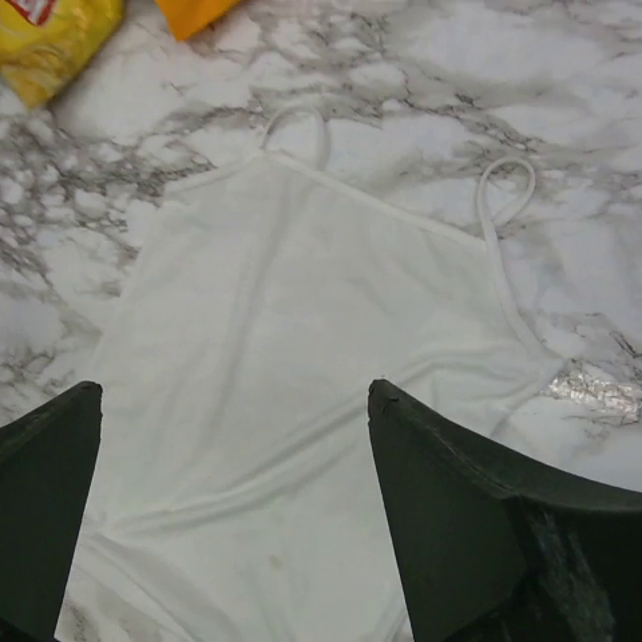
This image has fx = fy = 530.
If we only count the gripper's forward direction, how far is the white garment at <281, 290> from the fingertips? 20.1 centimetres
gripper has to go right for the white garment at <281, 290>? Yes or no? yes
